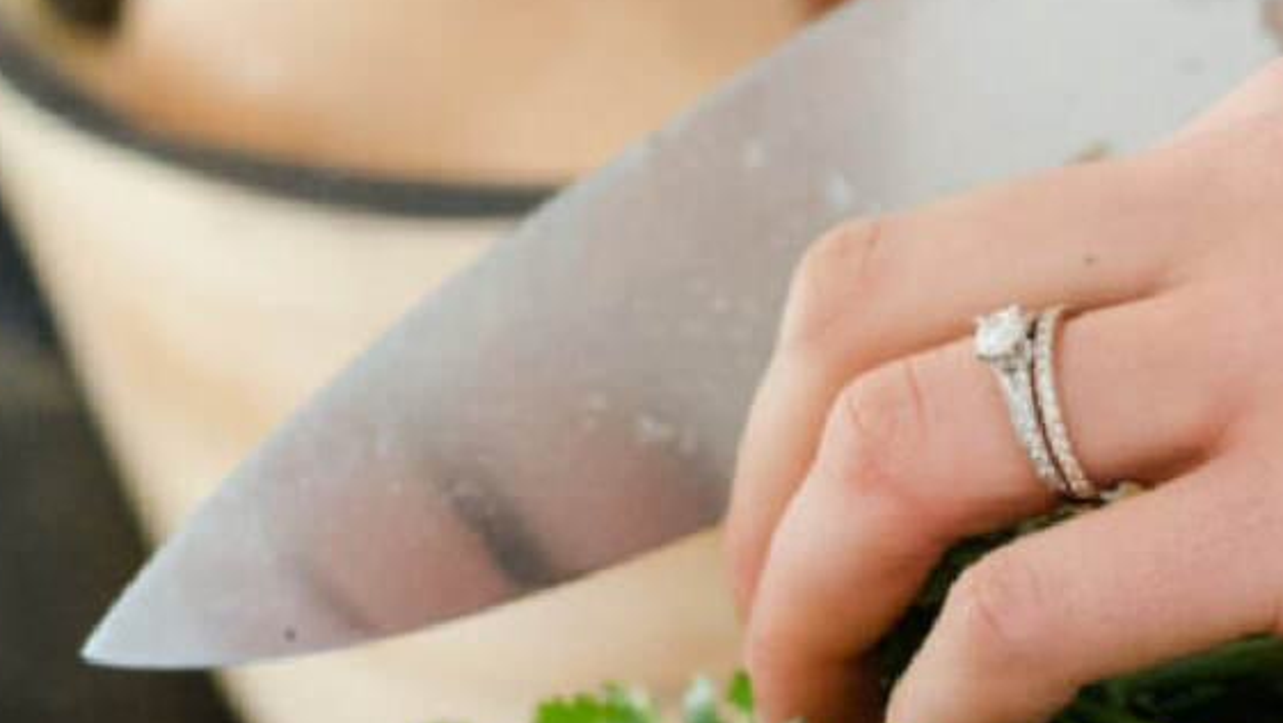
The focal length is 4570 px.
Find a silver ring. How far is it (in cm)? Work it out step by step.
Pixel: (1055, 410)
Edges: (1039, 319), (1078, 502)
Size in the image = sqrt((1078 - 1039)^2 + (502 - 319)^2) = 187 px
Actual size: about 1.7 cm
Distance from the camera = focal length * actual size / size in the image = 4570 * 1.7 / 187 = 41.5 cm
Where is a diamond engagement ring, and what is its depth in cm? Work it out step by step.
Pixel: (1021, 385)
Edges: (995, 310), (1055, 495)
Size in the image = sqrt((1055 - 995)^2 + (495 - 310)^2) = 194 px
Actual size: about 1.8 cm
Distance from the camera = focal length * actual size / size in the image = 4570 * 1.8 / 194 = 42.4 cm
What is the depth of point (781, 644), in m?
0.45
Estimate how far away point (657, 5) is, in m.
0.76
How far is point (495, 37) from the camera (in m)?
0.73
